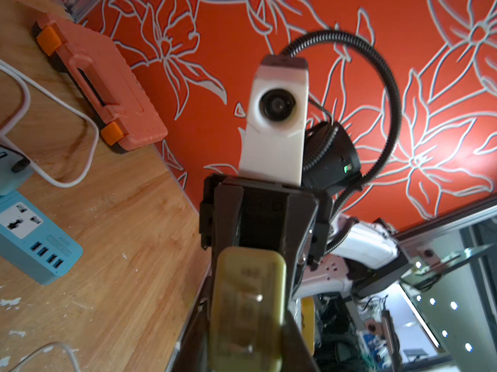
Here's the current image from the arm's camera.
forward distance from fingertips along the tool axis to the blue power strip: 6.0 in
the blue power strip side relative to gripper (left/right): left
